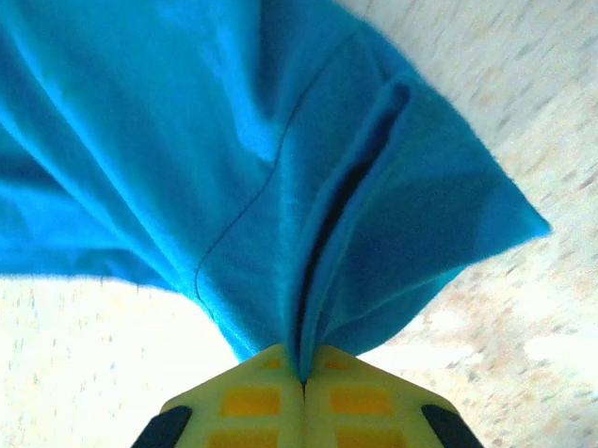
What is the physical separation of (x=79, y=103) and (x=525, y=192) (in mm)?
185

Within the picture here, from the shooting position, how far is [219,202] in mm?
162

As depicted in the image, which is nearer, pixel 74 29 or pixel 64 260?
pixel 74 29

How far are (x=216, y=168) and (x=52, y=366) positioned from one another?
175 millimetres

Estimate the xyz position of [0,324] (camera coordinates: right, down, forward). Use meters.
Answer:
(-0.194, 0.065, 0.237)

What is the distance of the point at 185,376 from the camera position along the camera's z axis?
19.2 centimetres

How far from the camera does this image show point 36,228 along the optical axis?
194mm

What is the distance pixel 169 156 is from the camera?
0.163m

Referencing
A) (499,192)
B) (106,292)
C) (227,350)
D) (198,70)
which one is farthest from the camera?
(106,292)

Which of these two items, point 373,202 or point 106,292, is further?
point 106,292

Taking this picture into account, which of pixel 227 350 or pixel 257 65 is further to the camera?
pixel 227 350

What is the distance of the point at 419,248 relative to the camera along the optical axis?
0.456 feet

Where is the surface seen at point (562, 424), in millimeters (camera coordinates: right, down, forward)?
(99, 75, 135)

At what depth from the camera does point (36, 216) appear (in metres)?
0.192

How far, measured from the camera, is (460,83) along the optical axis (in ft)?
0.434

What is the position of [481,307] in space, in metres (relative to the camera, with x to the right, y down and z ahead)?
(0.070, 0.032, 0.139)

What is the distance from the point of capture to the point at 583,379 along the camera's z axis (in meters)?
0.131

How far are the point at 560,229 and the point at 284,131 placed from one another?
4.21 inches

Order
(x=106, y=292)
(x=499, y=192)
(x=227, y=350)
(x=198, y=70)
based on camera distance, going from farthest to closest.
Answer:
(x=106, y=292) > (x=227, y=350) > (x=198, y=70) > (x=499, y=192)

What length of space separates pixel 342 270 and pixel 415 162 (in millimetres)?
49

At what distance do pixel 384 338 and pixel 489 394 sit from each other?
0.150 feet

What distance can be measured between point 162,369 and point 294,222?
11.7 cm

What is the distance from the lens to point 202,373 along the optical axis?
0.188 m
